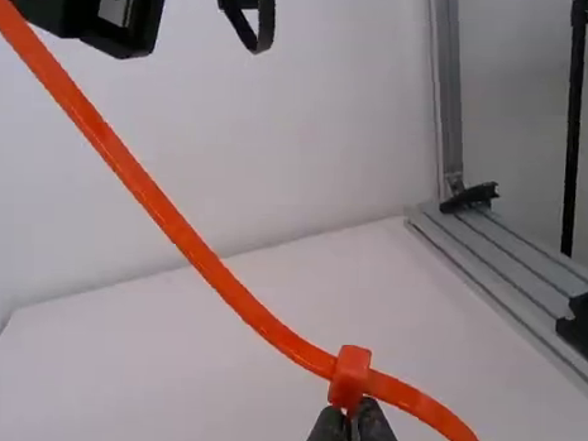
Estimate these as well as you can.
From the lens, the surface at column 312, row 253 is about 0.84 m away.
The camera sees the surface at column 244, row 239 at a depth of 0.89 m.
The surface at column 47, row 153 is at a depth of 0.79 m.
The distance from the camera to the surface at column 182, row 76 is 0.78 m.
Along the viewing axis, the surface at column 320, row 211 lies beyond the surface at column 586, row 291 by 0.36 m.
